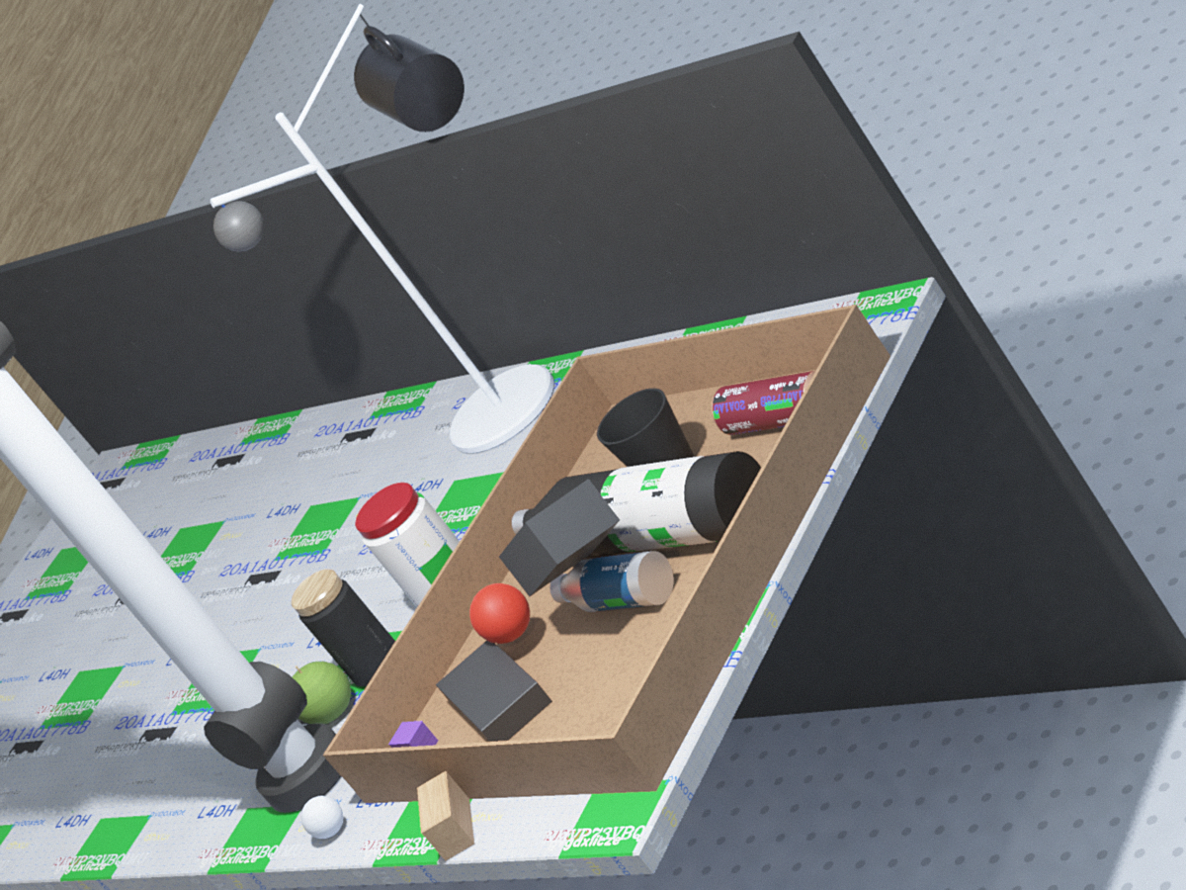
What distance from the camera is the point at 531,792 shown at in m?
2.641

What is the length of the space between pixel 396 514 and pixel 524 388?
0.405 metres

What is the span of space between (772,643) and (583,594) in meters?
0.813

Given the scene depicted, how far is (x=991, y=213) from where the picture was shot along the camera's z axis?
4365 millimetres

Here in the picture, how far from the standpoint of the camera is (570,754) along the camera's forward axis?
255.8 centimetres

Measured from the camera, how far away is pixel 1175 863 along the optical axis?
3.044m

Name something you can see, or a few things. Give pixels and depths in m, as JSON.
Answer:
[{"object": "ball", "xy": [238, 225], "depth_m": 3.061}, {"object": "bottle", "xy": [663, 500], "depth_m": 2.766}]

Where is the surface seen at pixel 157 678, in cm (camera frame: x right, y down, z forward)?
(-52.2, 28.0, 328.0)

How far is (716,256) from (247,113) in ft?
12.877

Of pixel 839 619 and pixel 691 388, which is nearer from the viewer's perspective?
pixel 691 388

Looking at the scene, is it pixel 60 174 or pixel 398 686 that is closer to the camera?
pixel 398 686

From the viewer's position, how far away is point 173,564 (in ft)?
11.473

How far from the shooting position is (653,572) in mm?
2758

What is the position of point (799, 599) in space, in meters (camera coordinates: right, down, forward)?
(0.261, 0.196, 3.471)

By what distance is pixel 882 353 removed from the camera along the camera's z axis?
287.7 cm

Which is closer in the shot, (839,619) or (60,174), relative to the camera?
(839,619)

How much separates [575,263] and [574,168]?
0.151 metres

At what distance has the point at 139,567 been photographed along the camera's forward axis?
2725 mm
